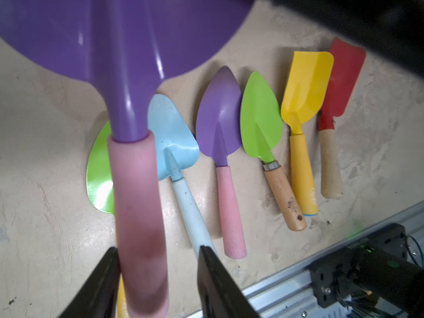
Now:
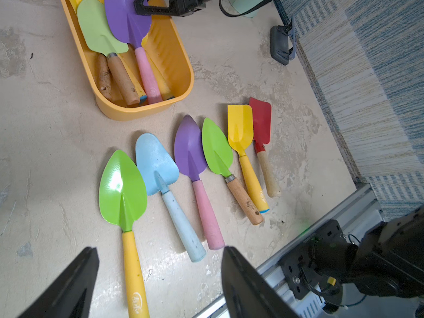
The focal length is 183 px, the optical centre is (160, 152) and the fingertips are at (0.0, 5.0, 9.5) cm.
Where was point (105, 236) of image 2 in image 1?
[96, 225]
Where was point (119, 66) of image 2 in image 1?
out of view
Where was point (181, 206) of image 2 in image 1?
[196, 199]
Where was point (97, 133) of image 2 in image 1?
[85, 89]
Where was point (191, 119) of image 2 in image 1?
[230, 72]
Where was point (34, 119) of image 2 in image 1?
out of view
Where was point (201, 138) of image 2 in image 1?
[240, 105]
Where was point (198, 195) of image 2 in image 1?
[222, 187]
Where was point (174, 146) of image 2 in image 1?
[198, 114]
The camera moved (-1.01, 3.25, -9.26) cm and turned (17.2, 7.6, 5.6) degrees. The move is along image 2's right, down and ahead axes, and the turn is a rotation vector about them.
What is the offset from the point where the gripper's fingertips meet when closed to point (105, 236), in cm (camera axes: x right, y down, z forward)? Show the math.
Same point in image 1: (96, 225)
Lens distortion: small
Without the rotation = (96, 225) rotated by (-17.2, -7.6, -5.6) degrees = (63, 318)
Disparity in y = 318 - 236 = 82 px
Pixels from centre = 318 - 152 = 166 px
Depth = (focal length * move down - pixels from centre * move ahead) / disparity = (183 * 3.25 - 166 * (-9.26)) / 82 = (594.75 - (-1537.16)) / 82 = 2131.91 / 82 = 26.0 cm
Right of the camera ≈ -7.9 cm
Down from the camera ≈ 11.2 cm
Offset = (right, down, depth) - fingertips = (-7.9, 11.2, 26.0) - (0.0, 5.0, 9.5) = (-7.9, 6.2, 16.5) cm
Is that point where the fingertips would close? no
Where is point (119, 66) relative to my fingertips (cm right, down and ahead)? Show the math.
Same point in image 1: out of view, so can't triangulate
Depth by eye ≈ 27.9 cm
Right of the camera ≈ -6.3 cm
Down from the camera ≈ -12.3 cm
Offset = (right, down, depth) - fingertips = (-6.3, -12.3, 27.9) - (0.0, 5.0, 9.5) = (-6.3, -17.3, 18.4) cm
Is that point where the fingertips would close? no
